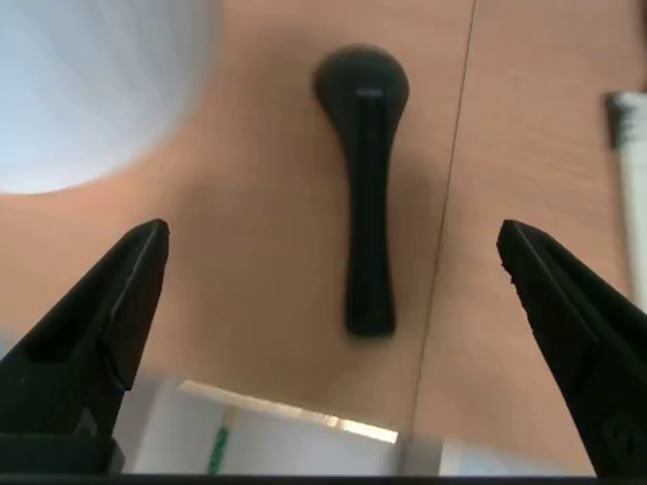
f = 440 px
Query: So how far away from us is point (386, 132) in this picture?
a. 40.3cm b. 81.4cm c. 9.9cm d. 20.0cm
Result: d
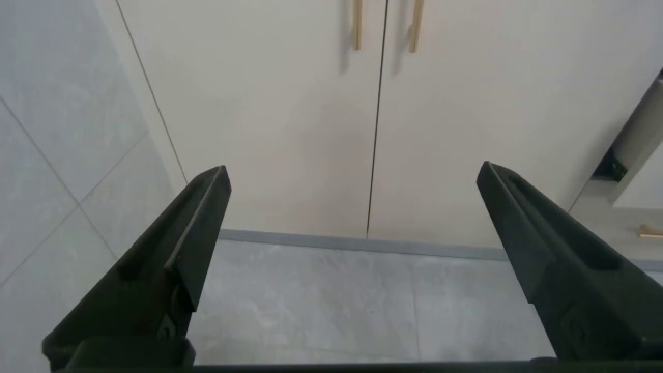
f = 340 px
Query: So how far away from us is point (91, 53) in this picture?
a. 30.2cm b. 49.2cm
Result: b
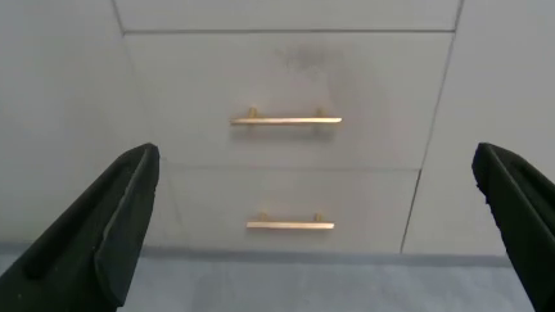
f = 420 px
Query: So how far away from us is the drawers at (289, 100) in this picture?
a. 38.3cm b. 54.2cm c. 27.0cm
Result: b
